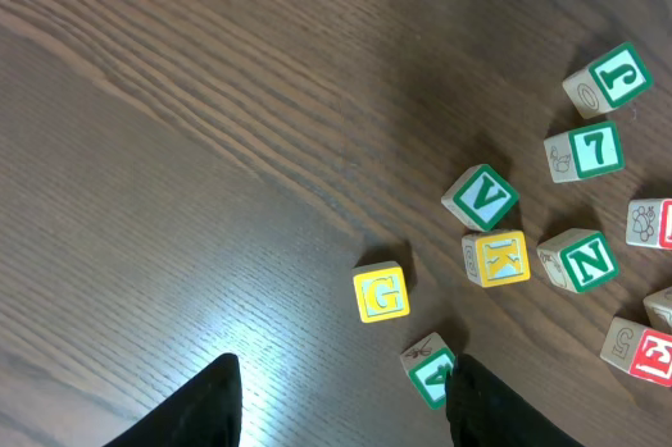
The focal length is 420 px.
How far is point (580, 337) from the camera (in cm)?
28.3
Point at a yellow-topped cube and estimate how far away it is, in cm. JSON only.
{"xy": [380, 283], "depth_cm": 25.1}
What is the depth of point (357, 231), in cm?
28.0
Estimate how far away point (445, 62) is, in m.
0.274
